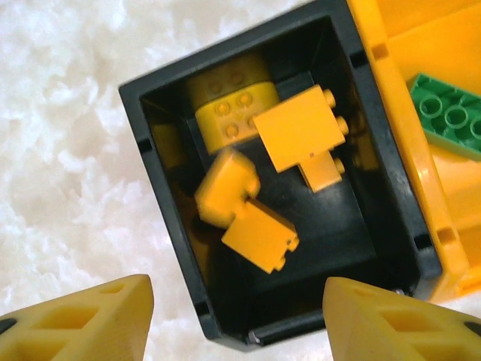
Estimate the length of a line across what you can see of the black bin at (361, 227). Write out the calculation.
Real size: about 11.9 cm
Opposite edges: (165, 221), (394, 141)
Size in pixels = sqrt((394 - 165)^2 + (221 - 141)^2) = 243 px
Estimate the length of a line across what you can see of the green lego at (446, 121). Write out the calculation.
Real size: about 3.5 cm
Opposite edges: (437, 145), (459, 89)
Size in pixels = sqrt((459 - 437)^2 + (145 - 89)^2) = 60 px
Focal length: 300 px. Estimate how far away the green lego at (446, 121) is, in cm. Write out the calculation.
Distance = focal length * real size / size in pixels = 300 * 3.5 / 60 = 17.5 cm
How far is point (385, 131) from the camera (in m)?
0.137
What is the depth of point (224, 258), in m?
0.200
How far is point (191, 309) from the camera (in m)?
0.238
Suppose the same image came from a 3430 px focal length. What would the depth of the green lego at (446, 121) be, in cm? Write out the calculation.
Distance = focal length * real size / size in pixels = 3430 * 3.5 / 60 = 200.1 cm
